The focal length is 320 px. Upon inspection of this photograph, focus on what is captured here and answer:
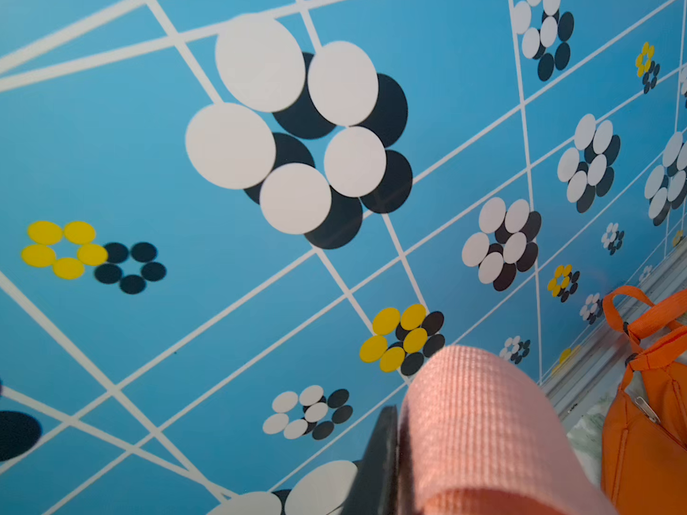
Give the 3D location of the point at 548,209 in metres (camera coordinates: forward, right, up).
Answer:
(0.323, 0.234, 0.051)

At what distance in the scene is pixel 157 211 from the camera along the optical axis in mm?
213

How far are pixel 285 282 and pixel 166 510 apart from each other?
0.683 ft

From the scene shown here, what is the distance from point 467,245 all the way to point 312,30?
0.707ft

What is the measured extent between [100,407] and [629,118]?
55.2 cm

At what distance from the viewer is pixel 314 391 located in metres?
0.306

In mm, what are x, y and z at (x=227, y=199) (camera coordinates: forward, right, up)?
(221, -72, 36)

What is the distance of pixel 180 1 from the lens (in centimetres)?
17.7

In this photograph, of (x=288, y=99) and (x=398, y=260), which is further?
(x=398, y=260)

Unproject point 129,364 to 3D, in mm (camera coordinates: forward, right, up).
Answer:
(244, -138, -66)

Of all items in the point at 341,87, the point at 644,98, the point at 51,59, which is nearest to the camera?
the point at 51,59

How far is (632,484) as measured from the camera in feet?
0.979

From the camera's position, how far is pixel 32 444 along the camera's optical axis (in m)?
0.246

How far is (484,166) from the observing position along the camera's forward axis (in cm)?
27.3

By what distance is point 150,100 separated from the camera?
191 millimetres

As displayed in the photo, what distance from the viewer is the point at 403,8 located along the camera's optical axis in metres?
0.203

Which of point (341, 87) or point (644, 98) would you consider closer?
point (341, 87)

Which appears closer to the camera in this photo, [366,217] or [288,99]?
[288,99]

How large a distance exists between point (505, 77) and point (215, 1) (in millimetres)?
216

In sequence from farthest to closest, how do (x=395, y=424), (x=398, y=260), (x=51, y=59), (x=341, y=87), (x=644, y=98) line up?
(x=644, y=98) > (x=398, y=260) > (x=341, y=87) > (x=51, y=59) > (x=395, y=424)

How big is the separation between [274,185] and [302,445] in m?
0.240

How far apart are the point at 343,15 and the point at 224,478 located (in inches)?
14.06

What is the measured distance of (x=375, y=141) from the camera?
0.769 ft
